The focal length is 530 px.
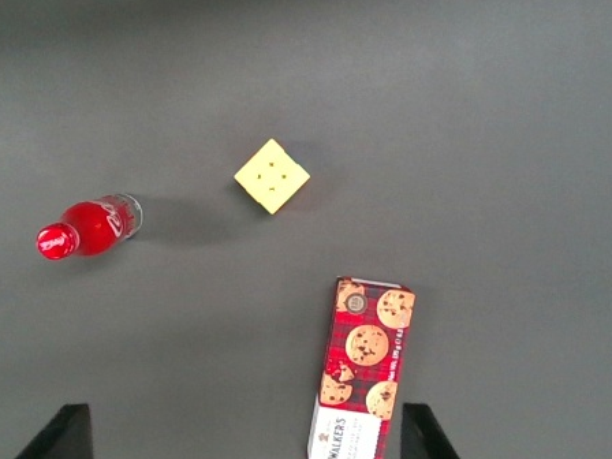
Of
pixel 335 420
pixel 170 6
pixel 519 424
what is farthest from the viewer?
pixel 519 424

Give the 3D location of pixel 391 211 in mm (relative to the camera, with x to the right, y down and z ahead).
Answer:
(97, -21, 612)

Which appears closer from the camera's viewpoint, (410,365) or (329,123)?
(329,123)

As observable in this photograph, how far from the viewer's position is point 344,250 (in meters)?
0.615

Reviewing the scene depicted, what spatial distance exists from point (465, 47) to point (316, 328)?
1.182 feet

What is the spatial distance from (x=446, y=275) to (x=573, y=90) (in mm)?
250

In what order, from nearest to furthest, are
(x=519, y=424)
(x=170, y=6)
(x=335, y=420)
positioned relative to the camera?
(x=170, y=6)
(x=335, y=420)
(x=519, y=424)

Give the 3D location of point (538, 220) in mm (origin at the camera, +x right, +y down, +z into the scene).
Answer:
(269, -10, 624)

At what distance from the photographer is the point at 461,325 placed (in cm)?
63.6

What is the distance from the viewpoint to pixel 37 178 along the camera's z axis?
1.906 feet

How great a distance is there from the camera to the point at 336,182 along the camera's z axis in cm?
60.3

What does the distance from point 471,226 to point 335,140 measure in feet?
0.614

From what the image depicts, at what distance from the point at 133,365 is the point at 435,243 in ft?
1.264

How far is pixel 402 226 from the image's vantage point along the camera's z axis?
61.5 centimetres

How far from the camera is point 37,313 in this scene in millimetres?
602

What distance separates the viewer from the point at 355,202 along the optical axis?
1.995 feet

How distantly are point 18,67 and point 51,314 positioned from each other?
28.5 cm

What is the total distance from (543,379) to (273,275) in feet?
1.154

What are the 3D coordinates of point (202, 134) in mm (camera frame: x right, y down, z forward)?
(-116, -107, 586)

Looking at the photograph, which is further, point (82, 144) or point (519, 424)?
point (519, 424)

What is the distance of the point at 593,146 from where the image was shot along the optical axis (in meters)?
0.617

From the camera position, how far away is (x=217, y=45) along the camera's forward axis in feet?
1.883
